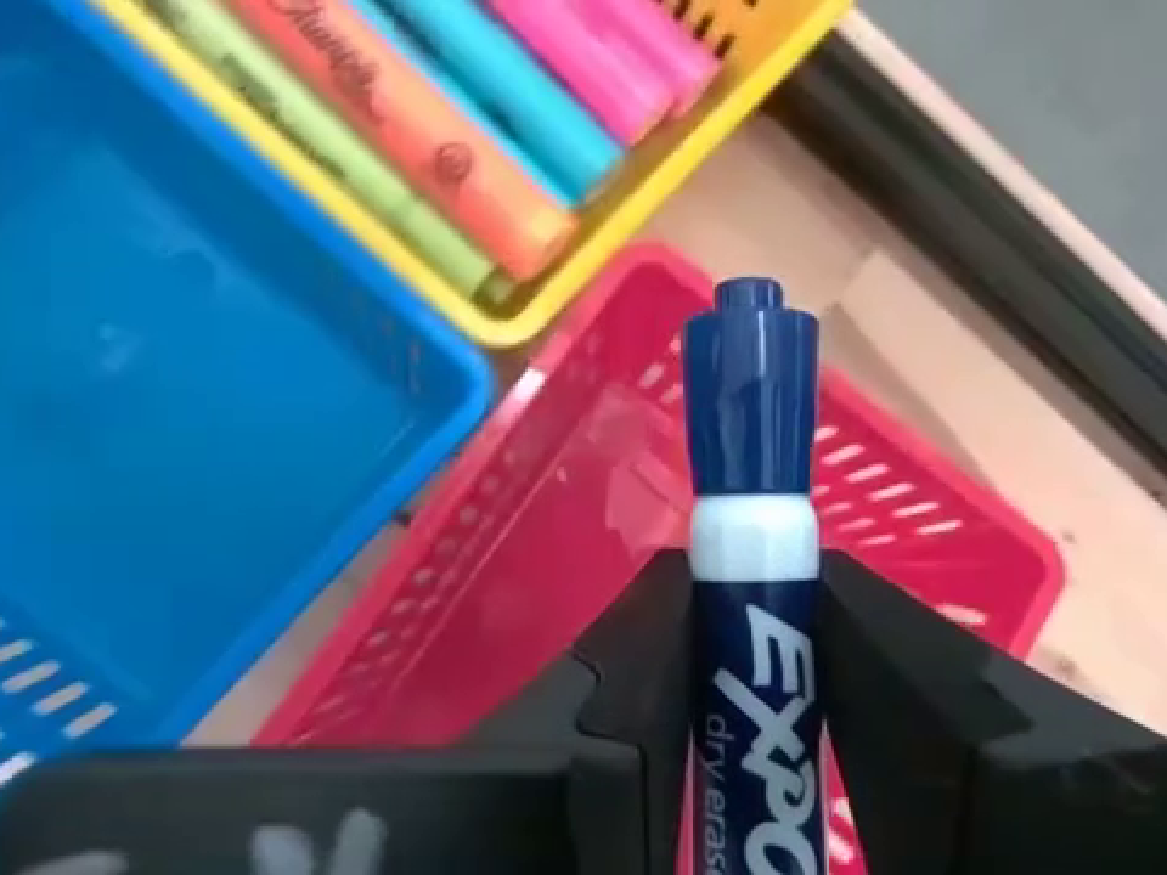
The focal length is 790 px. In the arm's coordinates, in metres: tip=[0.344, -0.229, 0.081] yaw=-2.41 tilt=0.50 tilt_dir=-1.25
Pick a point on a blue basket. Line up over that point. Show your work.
Blue basket: pixel (115, 416)
Where the gripper would land: (754, 575)
Offset right in the picture: about -0.121 m
Offset up in the picture: about 0.029 m
Picture right, in the arm's axes = (cos(yaw), sin(yaw)) = (cos(-2.41), sin(-2.41)) = (-0.744, -0.668)
Picture up, in the arm's axes = (-sin(yaw), cos(yaw)) = (0.668, -0.744)
Move = offset right * picture right + offset up * picture up = -0.121 * (-0.744, -0.668) + 0.029 * (0.668, -0.744) = (0.109, 0.059) m
Target = tip + move = (0.344, -0.229) + (0.109, 0.059) = (0.453, -0.170) m
Length of the move = sqrt(0.109^2 + 0.059^2) = 0.124 m
Lined up already (within 0.02 m)? 0.124 >= 0.02, so no
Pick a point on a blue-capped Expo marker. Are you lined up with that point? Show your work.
Blue-capped Expo marker: pixel (745, 463)
Where the gripper would land: (754, 575)
Offset right in the picture: about -0.006 m
Offset up in the picture: about 0.014 m
Picture right, in the arm's axes = (cos(yaw), sin(yaw)) = (cos(-2.41), sin(-2.41)) = (-0.744, -0.668)
Picture up, in the arm's axes = (-sin(yaw), cos(yaw)) = (0.668, -0.744)
Move = offset right * picture right + offset up * picture up = -0.006 * (-0.744, -0.668) + 0.014 * (0.668, -0.744) = (0.014, -0.006) m
Target = tip + move = (0.344, -0.229) + (0.014, -0.006) = (0.358, -0.235) m
Length of the move = sqrt(0.014^2 + (-0.006)^2) = 0.015 m
Lined up (within 0.02 m)? 0.015 < 0.02, so yes
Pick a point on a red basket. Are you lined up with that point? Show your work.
Red basket: pixel (917, 526)
Where the gripper would land: (754, 575)
Offset right in the picture: about 0.060 m
Offset up in the picture: about 0.005 m
Picture right, in the arm's axes = (cos(yaw), sin(yaw)) = (cos(-2.41), sin(-2.41)) = (-0.744, -0.668)
Picture up, in the arm's axes = (-sin(yaw), cos(yaw)) = (0.668, -0.744)
Move = offset right * picture right + offset up * picture up = 0.060 * (-0.744, -0.668) + 0.005 * (0.668, -0.744) = (-0.041, -0.044) m
Target = tip + move = (0.344, -0.229) + (-0.041, -0.044) = (0.303, -0.273) m
Length of the move = sqrt((-0.041)^2 + (-0.044)^2) = 0.060 m
Lined up (within 0.02 m)? 0.060 >= 0.02, so no
